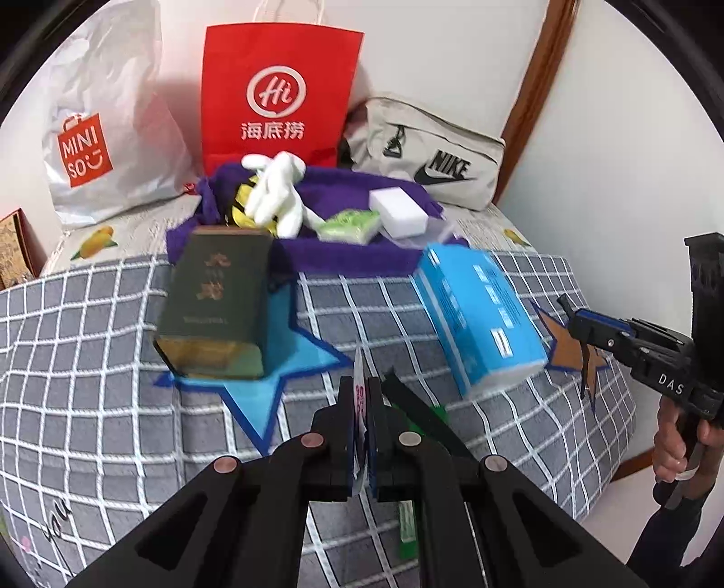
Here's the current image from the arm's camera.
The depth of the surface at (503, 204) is twenty-eight inches.
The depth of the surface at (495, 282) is ten inches.
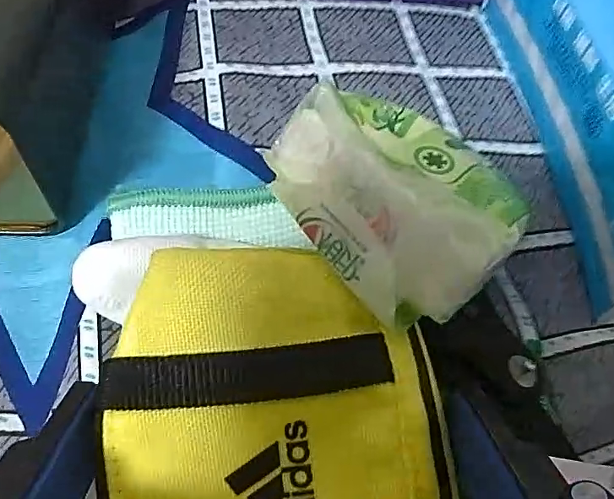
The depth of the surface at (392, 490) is four inches.
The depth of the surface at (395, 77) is eight inches.
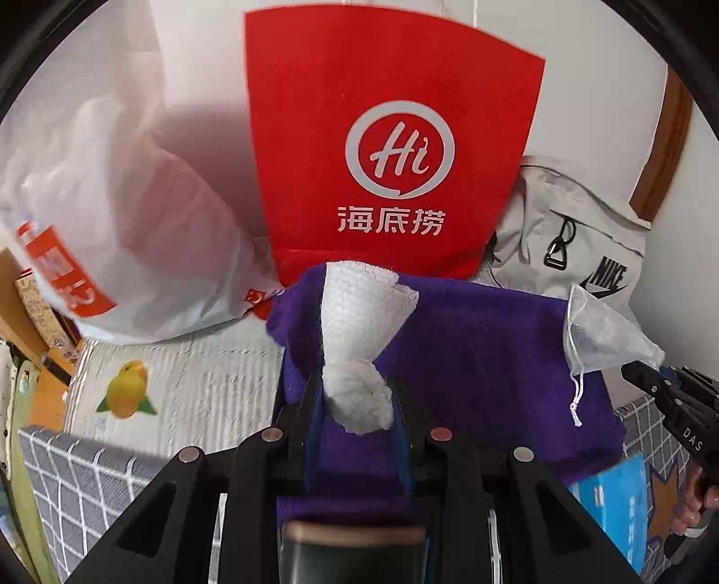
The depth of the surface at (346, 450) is eight inches.
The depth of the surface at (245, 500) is two inches.
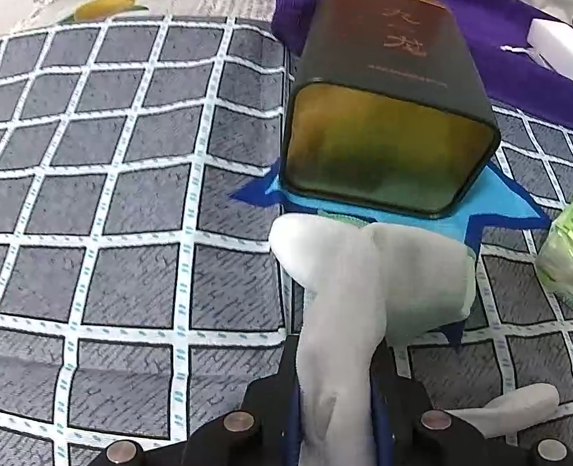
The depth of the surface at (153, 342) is five inches.
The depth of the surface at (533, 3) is thirteen inches.
